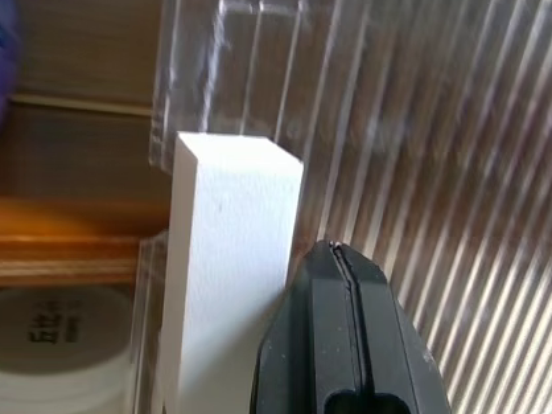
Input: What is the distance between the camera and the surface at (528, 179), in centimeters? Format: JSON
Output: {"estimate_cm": 16}
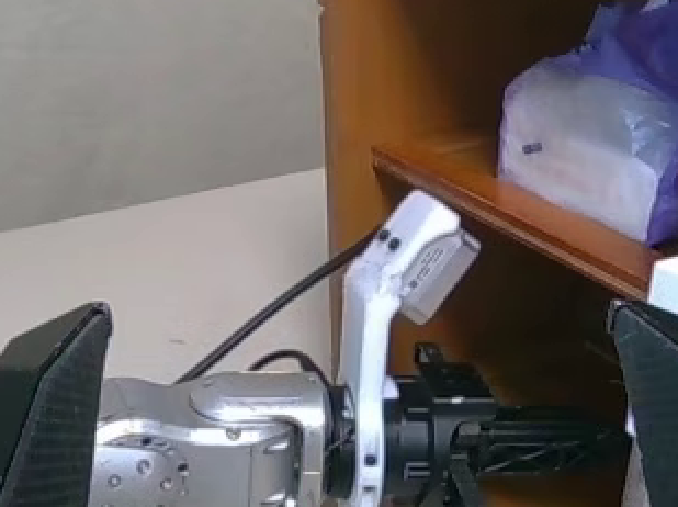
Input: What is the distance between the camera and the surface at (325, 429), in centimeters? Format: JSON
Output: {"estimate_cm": 32}
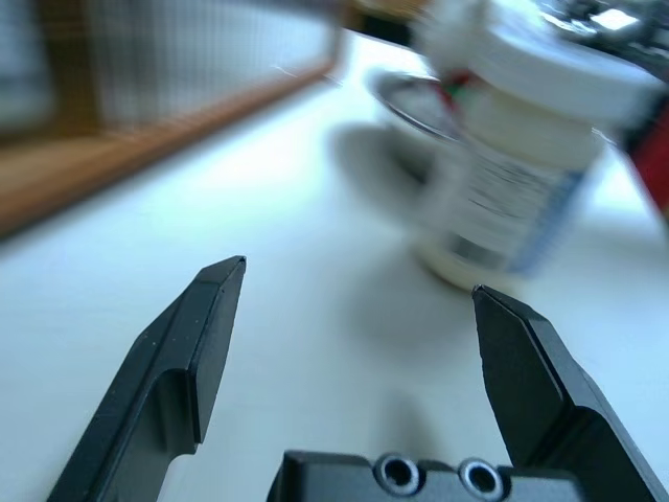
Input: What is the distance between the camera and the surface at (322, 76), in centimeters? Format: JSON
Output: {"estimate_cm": 40}
